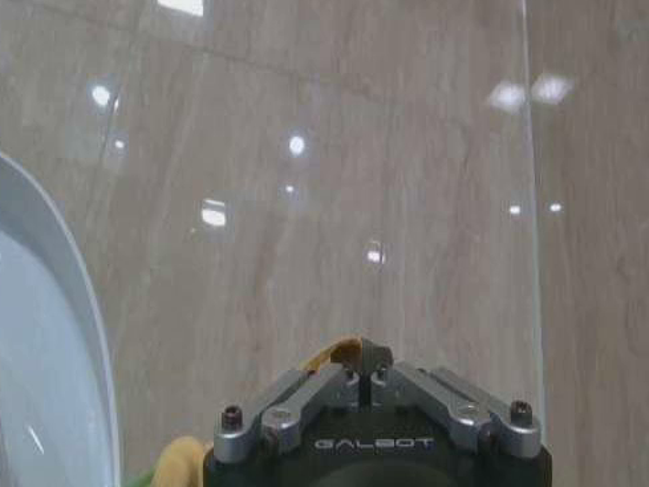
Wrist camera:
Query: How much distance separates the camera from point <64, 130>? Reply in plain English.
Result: The estimated depth of point <64, 130> from the camera is 17.2in.
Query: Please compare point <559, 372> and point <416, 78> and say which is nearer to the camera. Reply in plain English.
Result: Comparing how far point <559, 372> and point <416, 78> are from the camera, the nearer is point <559, 372>.
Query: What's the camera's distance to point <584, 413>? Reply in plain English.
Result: The estimated depth of point <584, 413> from the camera is 16.1in.
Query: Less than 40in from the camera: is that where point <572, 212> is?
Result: yes
